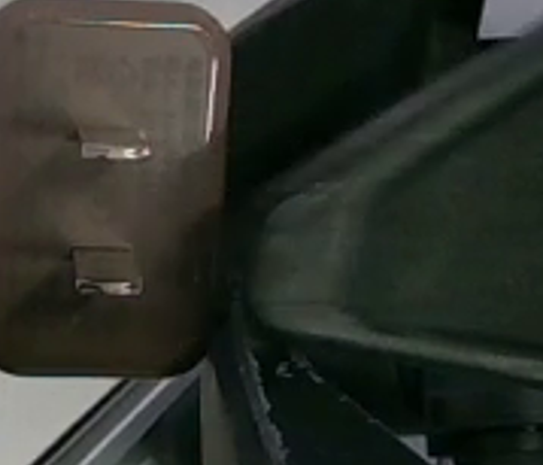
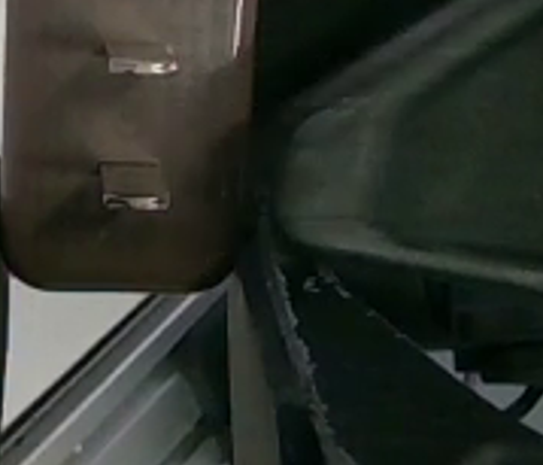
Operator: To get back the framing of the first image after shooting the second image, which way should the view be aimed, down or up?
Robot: Up.
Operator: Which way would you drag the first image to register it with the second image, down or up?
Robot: Up.
